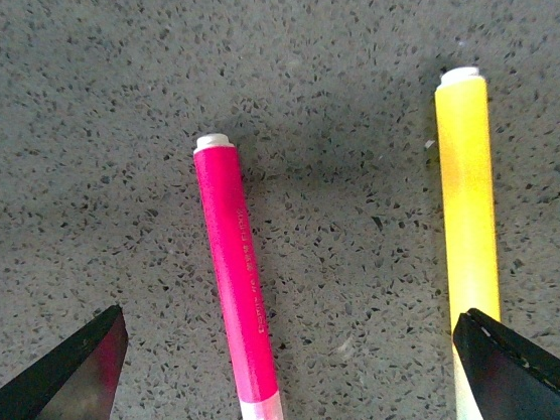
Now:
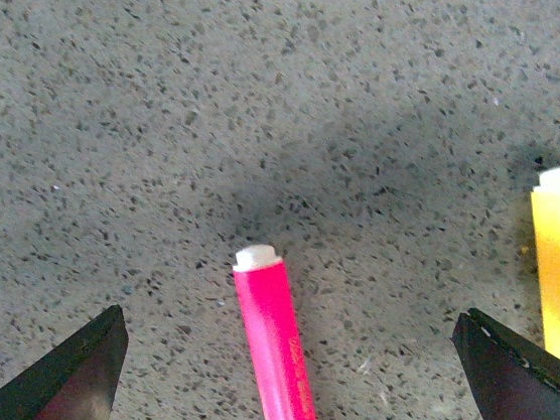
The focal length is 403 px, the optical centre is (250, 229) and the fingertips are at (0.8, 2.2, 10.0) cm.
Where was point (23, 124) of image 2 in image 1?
[21, 38]
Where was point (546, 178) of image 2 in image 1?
[446, 77]
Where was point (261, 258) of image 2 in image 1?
[217, 142]
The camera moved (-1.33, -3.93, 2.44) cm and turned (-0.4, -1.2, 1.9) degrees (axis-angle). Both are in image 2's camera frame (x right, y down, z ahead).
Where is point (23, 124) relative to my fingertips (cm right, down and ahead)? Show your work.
In image 1: (21, 38)
Lens distortion: small
Corrected for the turn = (21, 38) rotated by (0.4, 1.2, -1.9) degrees = (25, 44)
Shift in y = 44 - 124 = -80 px
Pixels from centre = 44 - 229 = -185 px
Depth = (focal length * move down - pixels from centre * move ahead) / shift = (403 * (-3.93) - (-185) * 2.44) / (-80) = (-1583.79 - (-451.4)) / (-80) = -1132.39 / (-80) = 14.2 cm
Right of the camera = (x - centre x) * depth / focal length = (23 - 250) * 14.2 / 403 = -8.0 cm
Down from the camera = (y - centre y) * depth / focal length = (124 - 229) * 14.2 / 403 = -3.7 cm
Offset = (right, down, depth) - fingertips = (-8.0, -3.7, 14.2) - (0.8, 2.2, 10.0) = (-8.8, -5.9, 4.2) cm
If I closed now, would that point be between the fingertips? no
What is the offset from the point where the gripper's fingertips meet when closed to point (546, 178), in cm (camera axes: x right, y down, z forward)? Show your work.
In image 1: (446, 77)
Lens distortion: small
Corrected for the turn = (446, 77) rotated by (0.4, 1.2, -1.9) degrees = (452, 66)
Shift in y = 66 - 178 = -112 px
Pixels from centre = 66 - 229 = -163 px
Depth = (focal length * move down - pixels from centre * move ahead) / shift = (403 * (-3.93) - (-163) * 2.44) / (-112) = (-1583.79 - (-397.72)) / (-112) = -1186.07 / (-112) = 10.6 cm
Right of the camera = (x - centre x) * depth / focal length = (546 - 250) * 10.6 / 403 = 7.8 cm
Down from the camera = (y - centre y) * depth / focal length = (178 - 229) * 10.6 / 403 = -1.3 cm
Offset = (right, down, depth) - fingertips = (7.8, -1.3, 10.6) - (0.8, 2.2, 10.0) = (7.0, -3.5, 0.6) cm
If I closed now, would that point be between the fingertips? no
